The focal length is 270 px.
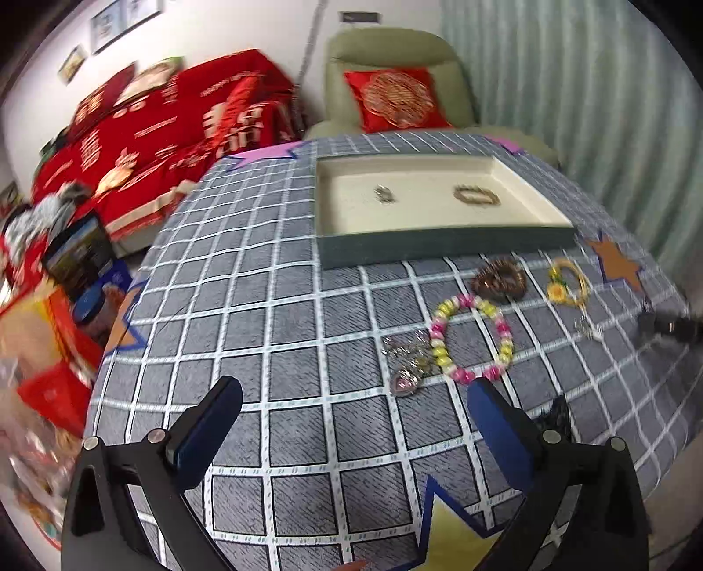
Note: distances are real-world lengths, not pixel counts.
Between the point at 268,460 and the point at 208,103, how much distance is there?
1.723 meters

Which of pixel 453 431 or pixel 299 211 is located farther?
pixel 299 211

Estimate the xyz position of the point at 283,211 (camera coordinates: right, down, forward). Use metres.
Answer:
(-0.088, -0.110, 0.312)

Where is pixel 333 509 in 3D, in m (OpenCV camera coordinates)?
(-0.011, 0.110, 0.112)

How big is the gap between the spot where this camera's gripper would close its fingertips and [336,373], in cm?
4.2

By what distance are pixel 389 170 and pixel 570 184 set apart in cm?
39.6

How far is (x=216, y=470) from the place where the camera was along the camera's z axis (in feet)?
0.409

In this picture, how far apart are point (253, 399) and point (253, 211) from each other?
0.819ft

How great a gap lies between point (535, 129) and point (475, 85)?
0.499 meters

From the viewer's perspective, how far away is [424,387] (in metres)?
0.159

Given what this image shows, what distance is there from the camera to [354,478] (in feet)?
0.405

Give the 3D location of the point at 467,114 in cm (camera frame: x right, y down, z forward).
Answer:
(58.6, -97.0, 107.8)

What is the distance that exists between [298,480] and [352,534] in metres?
0.043

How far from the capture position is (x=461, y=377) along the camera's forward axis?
0.513ft

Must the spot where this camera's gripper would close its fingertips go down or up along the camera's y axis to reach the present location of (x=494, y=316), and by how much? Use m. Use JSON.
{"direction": "up", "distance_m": 0.023}

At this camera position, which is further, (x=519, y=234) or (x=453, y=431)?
(x=519, y=234)

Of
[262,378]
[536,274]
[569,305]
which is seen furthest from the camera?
[536,274]

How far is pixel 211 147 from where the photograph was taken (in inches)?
35.66

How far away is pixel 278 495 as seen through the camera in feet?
0.386

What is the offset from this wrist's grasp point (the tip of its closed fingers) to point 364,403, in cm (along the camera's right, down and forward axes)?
(0.6, 2.7, 2.4)

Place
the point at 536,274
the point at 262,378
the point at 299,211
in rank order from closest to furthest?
the point at 262,378 → the point at 536,274 → the point at 299,211

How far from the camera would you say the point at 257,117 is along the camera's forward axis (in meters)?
0.755

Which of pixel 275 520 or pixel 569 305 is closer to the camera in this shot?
pixel 275 520

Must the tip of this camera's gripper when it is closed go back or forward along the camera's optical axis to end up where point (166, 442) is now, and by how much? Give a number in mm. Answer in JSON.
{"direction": "back", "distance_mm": 76}

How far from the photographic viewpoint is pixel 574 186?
37.9 centimetres

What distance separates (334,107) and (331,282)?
1235 mm

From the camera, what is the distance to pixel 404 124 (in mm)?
950
